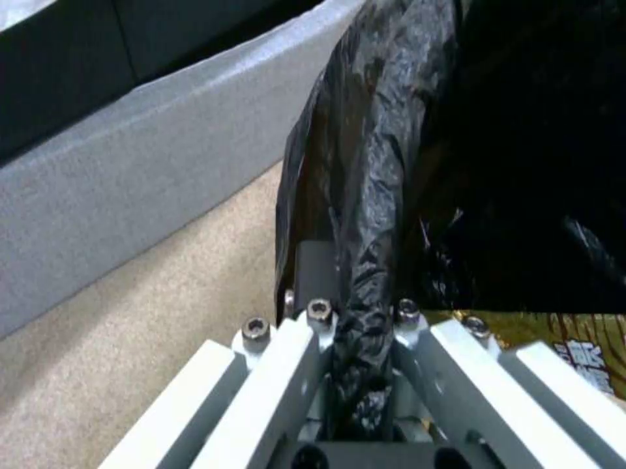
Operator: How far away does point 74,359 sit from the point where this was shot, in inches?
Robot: 16.3in.
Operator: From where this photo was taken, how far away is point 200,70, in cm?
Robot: 45.9cm.
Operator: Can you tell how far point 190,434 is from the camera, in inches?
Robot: 2.6in.
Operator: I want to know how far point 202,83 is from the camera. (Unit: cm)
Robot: 45.5cm.
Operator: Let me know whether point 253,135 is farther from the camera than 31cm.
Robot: Yes.
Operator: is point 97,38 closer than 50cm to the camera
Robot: Yes.
